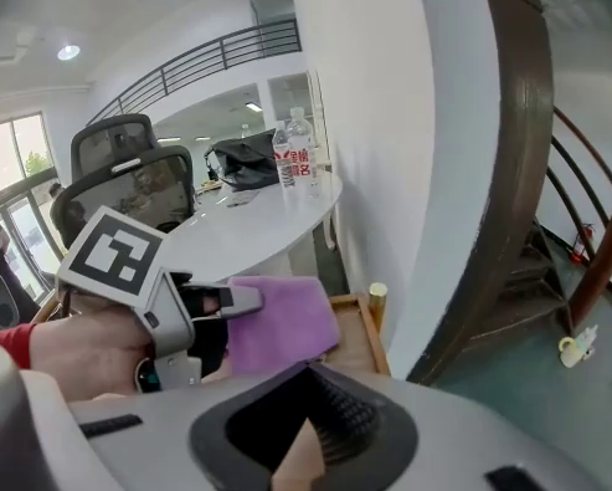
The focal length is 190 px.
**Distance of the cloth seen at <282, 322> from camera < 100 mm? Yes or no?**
No.

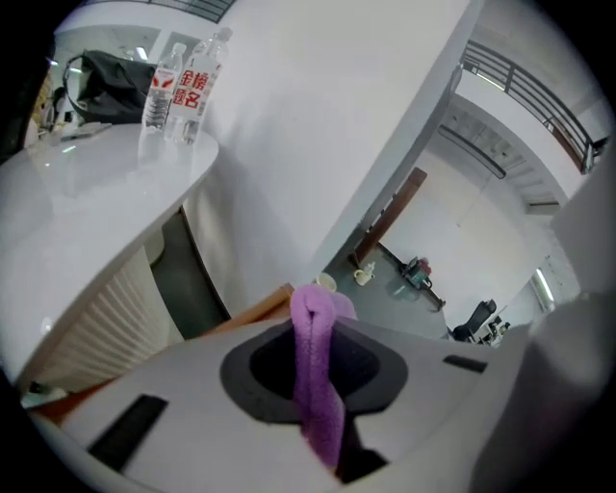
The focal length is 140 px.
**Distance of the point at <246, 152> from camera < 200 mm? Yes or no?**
No.

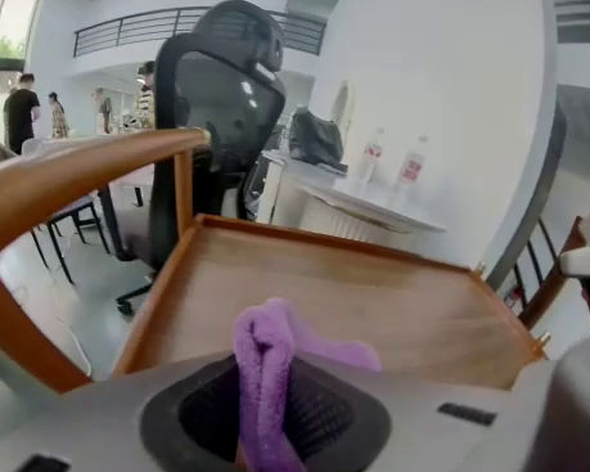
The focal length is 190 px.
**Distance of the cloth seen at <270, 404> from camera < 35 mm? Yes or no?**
No.

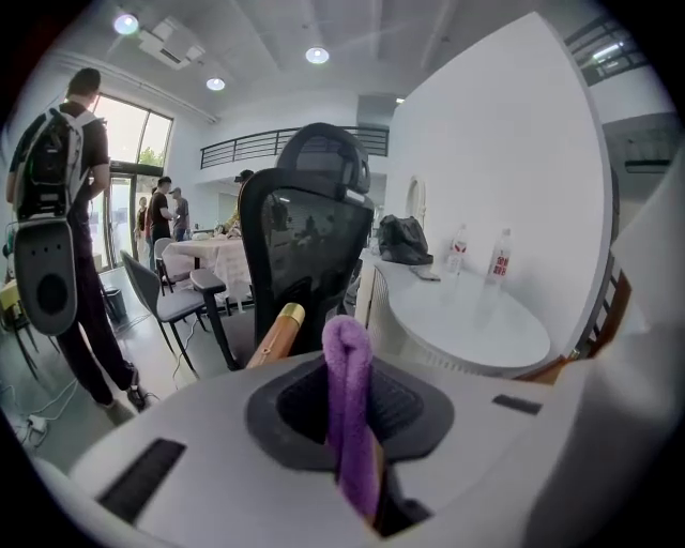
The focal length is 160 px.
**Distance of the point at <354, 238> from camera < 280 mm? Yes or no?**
No.

